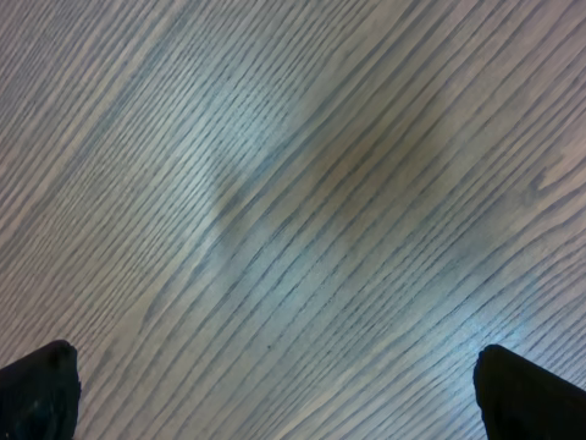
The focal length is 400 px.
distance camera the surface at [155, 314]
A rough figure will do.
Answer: ~240 millimetres
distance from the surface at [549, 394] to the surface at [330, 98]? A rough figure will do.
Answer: ~169 millimetres
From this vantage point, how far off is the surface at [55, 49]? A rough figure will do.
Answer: ~209 millimetres
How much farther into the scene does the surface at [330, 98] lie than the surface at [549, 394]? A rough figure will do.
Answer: ~137 millimetres
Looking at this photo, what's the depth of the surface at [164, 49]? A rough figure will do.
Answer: ~207 millimetres
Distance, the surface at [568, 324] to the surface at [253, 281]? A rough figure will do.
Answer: ~184 millimetres
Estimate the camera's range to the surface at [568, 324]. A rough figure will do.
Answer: ~230 millimetres
